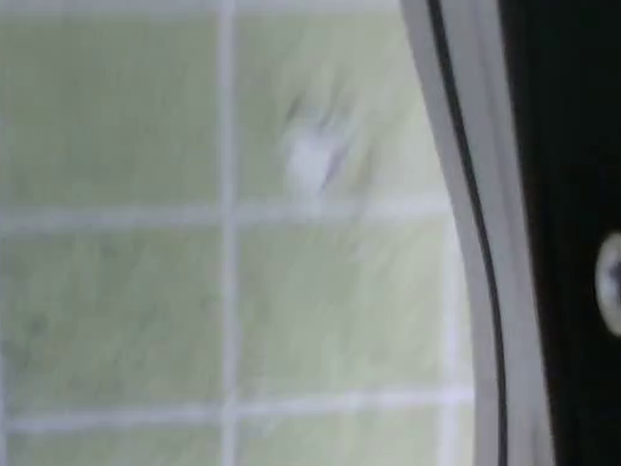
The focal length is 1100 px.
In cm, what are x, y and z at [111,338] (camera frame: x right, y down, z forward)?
(-4.2, 2.2, 23.0)

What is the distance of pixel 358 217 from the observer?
24.2 cm

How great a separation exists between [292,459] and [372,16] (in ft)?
0.317

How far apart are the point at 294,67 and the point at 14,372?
0.284 ft

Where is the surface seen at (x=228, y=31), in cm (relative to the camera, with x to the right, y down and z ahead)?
(-1.7, -4.1, 22.9)

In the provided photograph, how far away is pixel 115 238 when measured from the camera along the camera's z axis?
0.228 meters

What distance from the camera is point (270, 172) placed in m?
0.236

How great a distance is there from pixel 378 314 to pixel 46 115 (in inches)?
3.30

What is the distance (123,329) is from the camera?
0.757ft

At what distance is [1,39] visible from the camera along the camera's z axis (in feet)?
0.710

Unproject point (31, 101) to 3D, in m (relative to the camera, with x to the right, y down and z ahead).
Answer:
(-0.056, -0.027, 0.219)

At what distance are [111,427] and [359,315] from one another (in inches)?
2.34

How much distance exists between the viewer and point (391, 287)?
9.70 inches

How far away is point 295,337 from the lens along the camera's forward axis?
0.242 metres

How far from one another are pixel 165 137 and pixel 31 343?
0.051 metres

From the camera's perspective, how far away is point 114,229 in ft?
0.747

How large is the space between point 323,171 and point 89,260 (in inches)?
2.09

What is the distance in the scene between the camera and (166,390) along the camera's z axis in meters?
0.235
